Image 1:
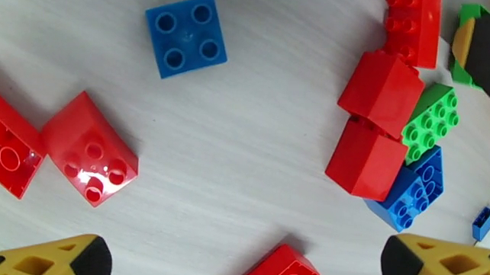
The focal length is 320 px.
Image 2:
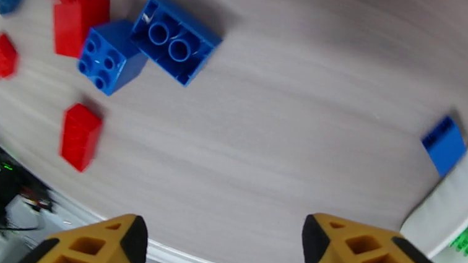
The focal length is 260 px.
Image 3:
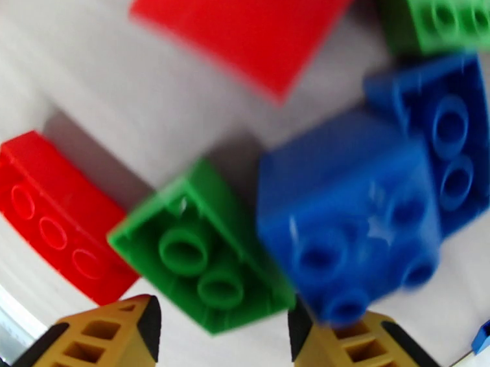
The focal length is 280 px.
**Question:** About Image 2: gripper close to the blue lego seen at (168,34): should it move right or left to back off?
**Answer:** right

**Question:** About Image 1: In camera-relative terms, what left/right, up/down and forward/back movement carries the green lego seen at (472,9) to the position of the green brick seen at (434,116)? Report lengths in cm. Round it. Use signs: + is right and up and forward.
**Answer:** (-4, -8, 1)

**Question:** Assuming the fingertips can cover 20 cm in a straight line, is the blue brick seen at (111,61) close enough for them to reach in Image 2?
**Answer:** yes

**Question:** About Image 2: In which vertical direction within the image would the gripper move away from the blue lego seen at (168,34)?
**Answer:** down

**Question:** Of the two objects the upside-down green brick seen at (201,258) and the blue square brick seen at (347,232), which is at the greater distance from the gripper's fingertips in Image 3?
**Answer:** blue square brick

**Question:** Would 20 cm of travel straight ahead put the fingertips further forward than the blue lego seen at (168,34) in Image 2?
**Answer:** yes

